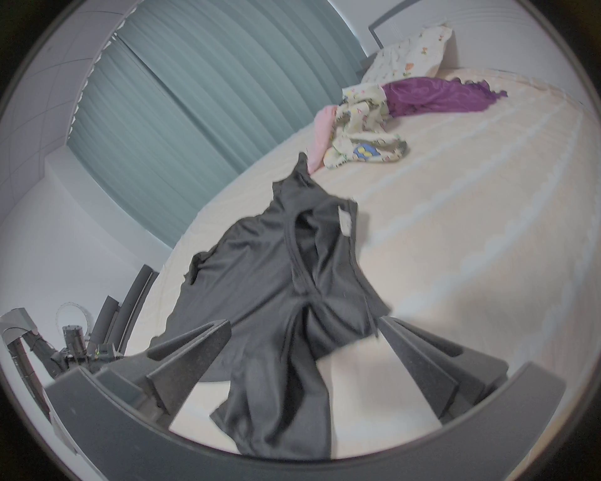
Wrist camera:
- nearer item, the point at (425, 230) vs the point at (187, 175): The point at (425, 230).
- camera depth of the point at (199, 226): 0.839 m.
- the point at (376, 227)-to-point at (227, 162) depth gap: 1.286 m.
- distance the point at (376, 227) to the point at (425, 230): 0.051 m.
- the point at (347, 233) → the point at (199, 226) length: 0.926 m.
